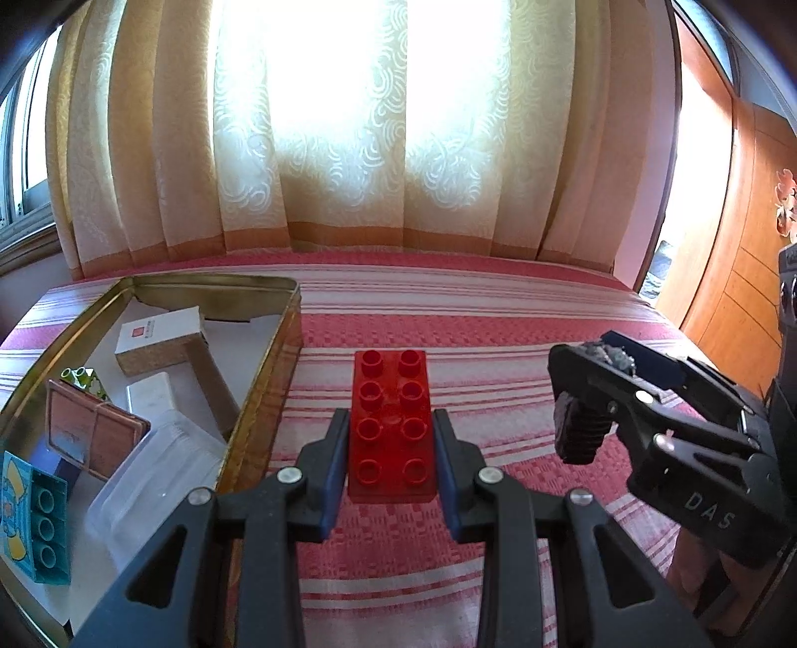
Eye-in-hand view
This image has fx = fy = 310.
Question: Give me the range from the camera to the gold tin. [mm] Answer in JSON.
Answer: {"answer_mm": 174}

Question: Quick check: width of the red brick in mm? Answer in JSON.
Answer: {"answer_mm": 29}

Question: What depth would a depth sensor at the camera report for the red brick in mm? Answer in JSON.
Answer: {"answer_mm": 108}

